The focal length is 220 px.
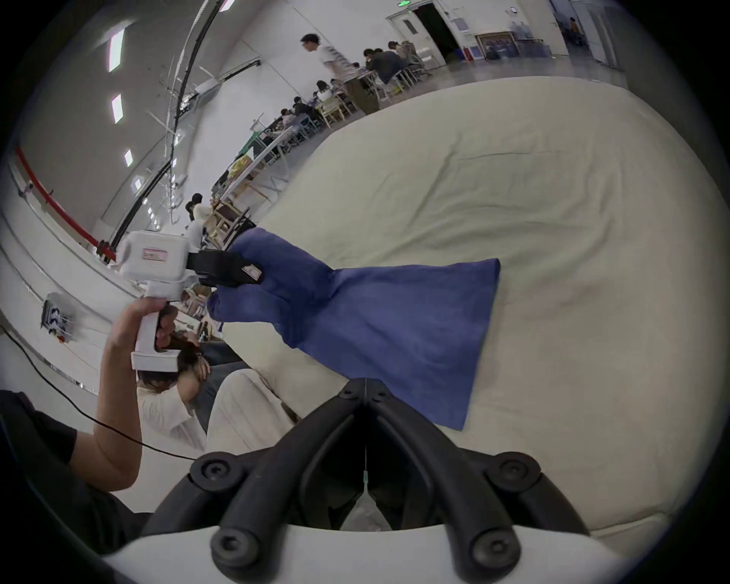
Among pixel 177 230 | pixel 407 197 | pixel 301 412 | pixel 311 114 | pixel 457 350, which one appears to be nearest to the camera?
pixel 457 350

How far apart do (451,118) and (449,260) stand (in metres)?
0.589

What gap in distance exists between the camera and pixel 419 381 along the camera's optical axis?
0.250 metres

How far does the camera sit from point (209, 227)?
10.440 feet

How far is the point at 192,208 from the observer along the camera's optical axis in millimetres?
3135

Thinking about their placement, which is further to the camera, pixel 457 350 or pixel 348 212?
pixel 348 212

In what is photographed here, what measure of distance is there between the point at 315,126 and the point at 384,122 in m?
5.505

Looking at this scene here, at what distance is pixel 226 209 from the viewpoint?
10.598 ft

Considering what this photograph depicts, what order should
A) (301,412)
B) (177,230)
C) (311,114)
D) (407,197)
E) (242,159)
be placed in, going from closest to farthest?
(301,412)
(407,197)
(242,159)
(311,114)
(177,230)

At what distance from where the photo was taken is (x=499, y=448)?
16.0 cm

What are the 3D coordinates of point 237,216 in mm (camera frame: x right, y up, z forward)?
(-2348, 1396, 3376)

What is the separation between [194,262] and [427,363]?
34.1 cm

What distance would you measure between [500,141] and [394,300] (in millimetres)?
461

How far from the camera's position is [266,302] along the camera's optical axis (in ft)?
1.082

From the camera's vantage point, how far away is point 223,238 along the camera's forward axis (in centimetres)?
195.5

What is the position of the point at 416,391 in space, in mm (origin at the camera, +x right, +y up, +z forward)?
(64, -122, 246)

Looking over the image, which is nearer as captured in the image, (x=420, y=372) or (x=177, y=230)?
(x=420, y=372)

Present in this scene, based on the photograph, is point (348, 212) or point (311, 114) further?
point (311, 114)

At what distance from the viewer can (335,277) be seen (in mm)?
400

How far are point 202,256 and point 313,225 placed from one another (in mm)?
418

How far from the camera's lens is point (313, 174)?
0.930 m

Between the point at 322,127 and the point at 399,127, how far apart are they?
5916mm

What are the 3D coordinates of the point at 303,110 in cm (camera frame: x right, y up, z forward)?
(-158.4, 466.7, 411.5)
